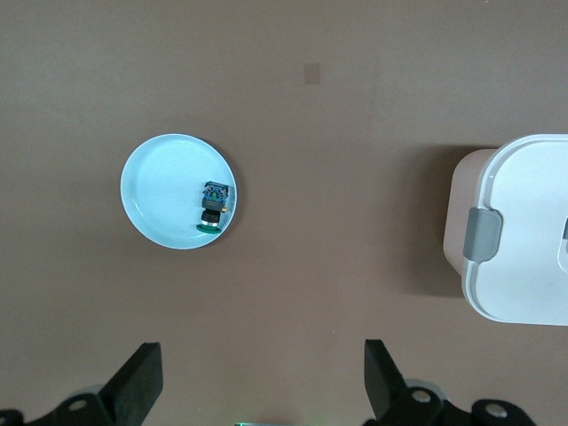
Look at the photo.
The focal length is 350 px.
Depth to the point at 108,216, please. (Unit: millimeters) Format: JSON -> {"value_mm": 570}
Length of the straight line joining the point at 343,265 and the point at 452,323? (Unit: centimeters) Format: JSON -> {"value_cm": 22.5}
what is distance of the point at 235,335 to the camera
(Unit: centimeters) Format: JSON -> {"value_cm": 62.0}
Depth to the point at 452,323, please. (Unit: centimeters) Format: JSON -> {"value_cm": 60.7}
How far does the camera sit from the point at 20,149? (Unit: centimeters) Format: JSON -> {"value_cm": 54.6}
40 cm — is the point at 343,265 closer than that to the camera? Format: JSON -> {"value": false}
